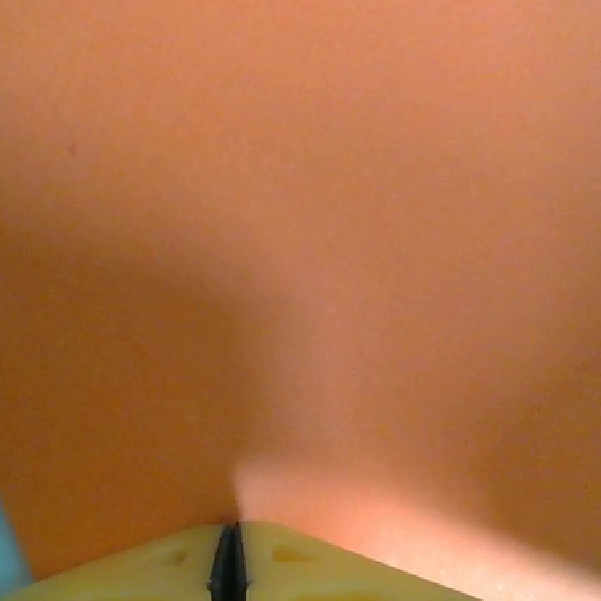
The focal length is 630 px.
**Question:** Which horizontal and vertical shift centers the end effector on the orange sheet at (270, 222)?
**Answer:** right: 1 centimeter, up: 5 centimeters

